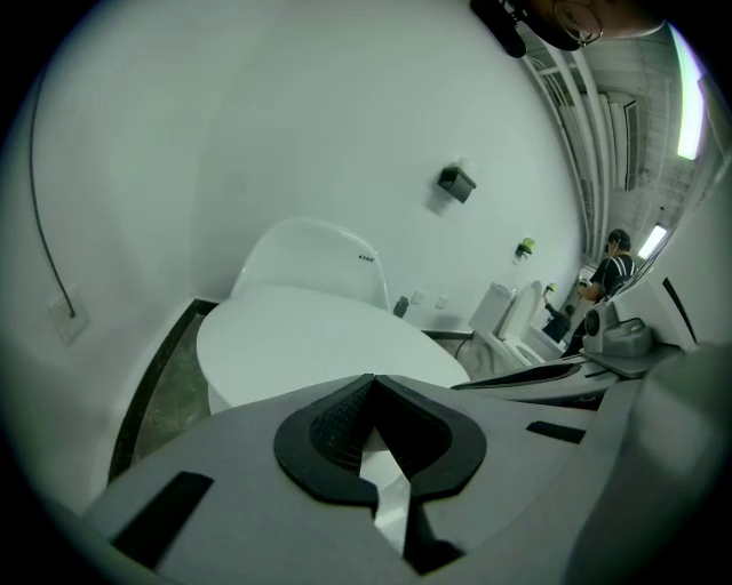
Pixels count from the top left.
the spot at [244, 192] z distance from camera: 53.9 cm.
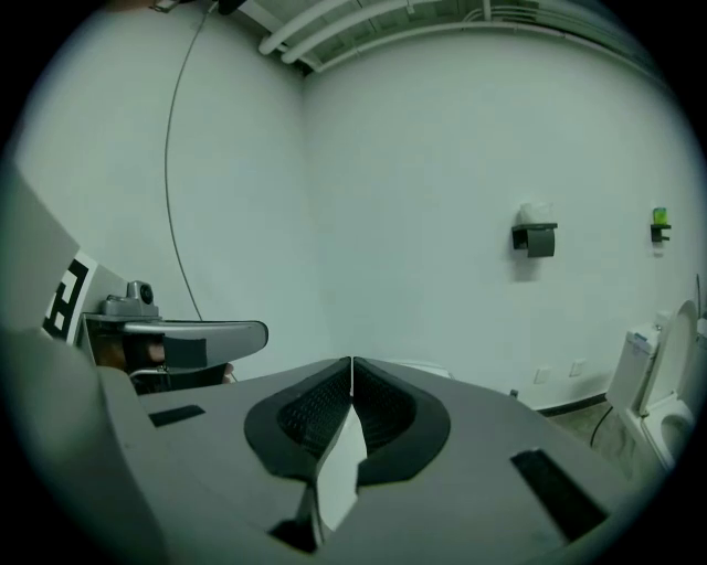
the spot at [379, 385] z distance from camera: 7.7 cm.
